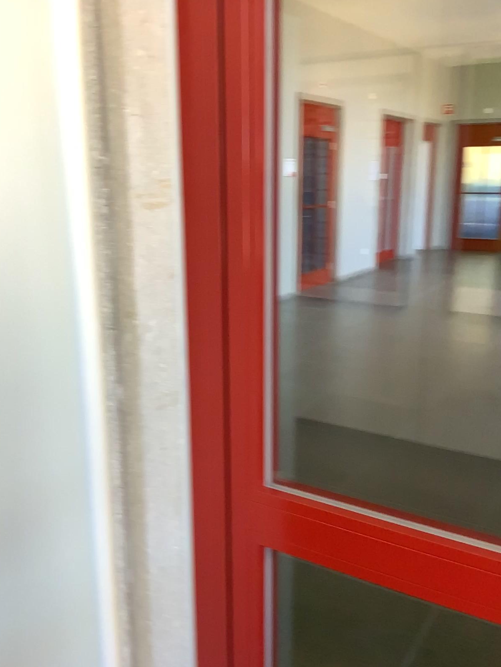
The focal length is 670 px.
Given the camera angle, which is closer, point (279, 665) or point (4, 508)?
point (4, 508)

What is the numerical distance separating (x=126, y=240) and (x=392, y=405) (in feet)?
12.7

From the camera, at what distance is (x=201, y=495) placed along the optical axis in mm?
1088

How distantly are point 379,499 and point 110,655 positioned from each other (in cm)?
238

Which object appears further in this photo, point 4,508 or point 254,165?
point 4,508

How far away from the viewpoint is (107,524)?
1.07 meters

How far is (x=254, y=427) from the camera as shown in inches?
39.7

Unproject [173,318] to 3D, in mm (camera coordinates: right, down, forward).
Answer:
(-116, -23, 1001)

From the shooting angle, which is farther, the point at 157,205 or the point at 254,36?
the point at 157,205

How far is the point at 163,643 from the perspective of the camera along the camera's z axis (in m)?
1.13

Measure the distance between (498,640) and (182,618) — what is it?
1603mm

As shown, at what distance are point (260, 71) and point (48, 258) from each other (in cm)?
39

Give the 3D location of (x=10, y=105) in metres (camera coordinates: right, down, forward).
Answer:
(-0.31, -0.30, 0.88)

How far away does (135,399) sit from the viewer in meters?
1.02

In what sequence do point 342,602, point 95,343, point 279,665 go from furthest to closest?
point 342,602, point 279,665, point 95,343

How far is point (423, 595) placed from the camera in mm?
936

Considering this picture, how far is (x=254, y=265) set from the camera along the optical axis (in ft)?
3.08

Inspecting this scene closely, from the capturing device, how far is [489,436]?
3.98 meters

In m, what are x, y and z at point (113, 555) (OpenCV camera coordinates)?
(-0.22, 0.36, 1.09)

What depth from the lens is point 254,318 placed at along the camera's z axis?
96cm

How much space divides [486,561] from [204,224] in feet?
1.94

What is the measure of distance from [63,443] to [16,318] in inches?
8.6

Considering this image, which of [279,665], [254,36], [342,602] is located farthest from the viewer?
[342,602]
